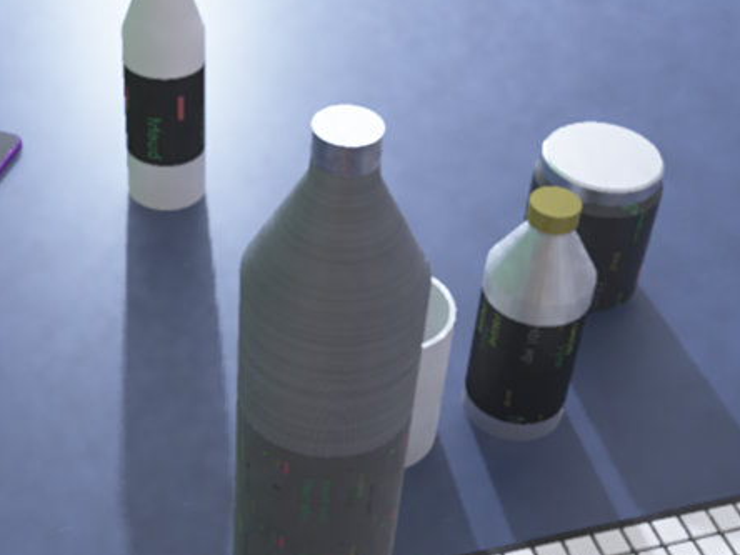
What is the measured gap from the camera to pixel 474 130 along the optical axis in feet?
3.741

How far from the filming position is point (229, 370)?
0.893 metres

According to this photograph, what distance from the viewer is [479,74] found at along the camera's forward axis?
47.70 inches

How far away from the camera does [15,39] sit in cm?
119.6

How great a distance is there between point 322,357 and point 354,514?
4.33 inches

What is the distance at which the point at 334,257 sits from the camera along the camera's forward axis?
575mm

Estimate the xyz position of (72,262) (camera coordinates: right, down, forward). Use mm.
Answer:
(-215, -11, 966)

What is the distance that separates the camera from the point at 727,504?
0.820 metres

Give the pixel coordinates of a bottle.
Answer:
(164, 74)

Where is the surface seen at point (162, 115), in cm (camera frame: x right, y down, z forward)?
(-14.9, -11.6, 96.8)

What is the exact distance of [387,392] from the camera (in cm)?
61.7

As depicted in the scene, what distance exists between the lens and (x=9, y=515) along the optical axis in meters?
0.782
